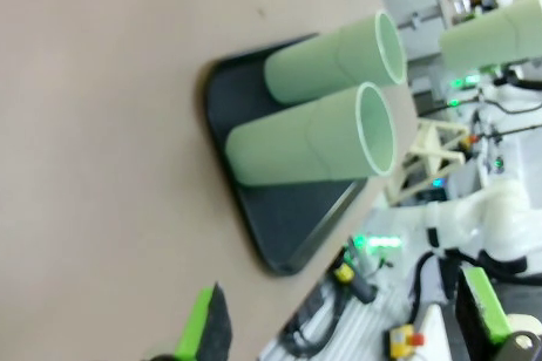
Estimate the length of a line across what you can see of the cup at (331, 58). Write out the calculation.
Actual size ≈ 17.3 cm
Edges: (264, 71), (402, 45)
Size in the image = √((402 − 264)² + (71 − 45)²) = 140 px
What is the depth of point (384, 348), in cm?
103.0
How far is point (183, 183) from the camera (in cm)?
38.8
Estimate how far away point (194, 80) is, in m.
0.42
